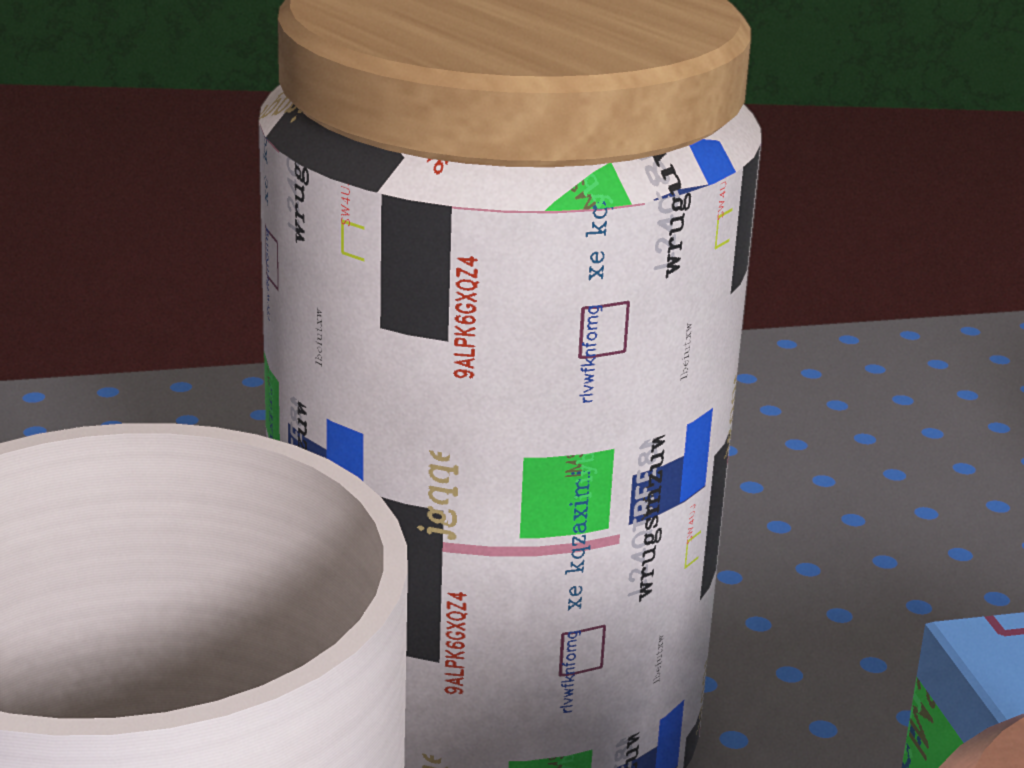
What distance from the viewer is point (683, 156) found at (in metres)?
0.311

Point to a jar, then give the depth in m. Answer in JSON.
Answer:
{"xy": [521, 344], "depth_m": 0.309}

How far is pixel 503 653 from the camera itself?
0.336 m

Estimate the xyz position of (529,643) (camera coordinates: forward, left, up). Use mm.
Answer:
(335, -3, -45)

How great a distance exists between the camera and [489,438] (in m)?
0.316

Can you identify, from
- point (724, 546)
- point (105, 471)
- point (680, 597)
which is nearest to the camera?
point (105, 471)

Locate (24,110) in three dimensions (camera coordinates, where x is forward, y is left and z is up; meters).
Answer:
(2.755, 0.702, 0.394)

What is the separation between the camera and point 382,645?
0.753 ft

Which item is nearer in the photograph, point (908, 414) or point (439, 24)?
point (439, 24)

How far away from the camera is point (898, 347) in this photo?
22.42 inches

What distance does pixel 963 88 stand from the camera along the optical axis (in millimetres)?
2911

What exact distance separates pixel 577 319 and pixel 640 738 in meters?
0.092

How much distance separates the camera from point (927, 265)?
2377 mm

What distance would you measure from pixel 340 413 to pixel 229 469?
0.187 feet

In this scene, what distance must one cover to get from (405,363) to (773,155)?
2.450 meters

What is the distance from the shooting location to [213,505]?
273 millimetres

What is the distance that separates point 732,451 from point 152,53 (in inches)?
96.90

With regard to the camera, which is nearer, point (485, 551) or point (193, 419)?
point (485, 551)
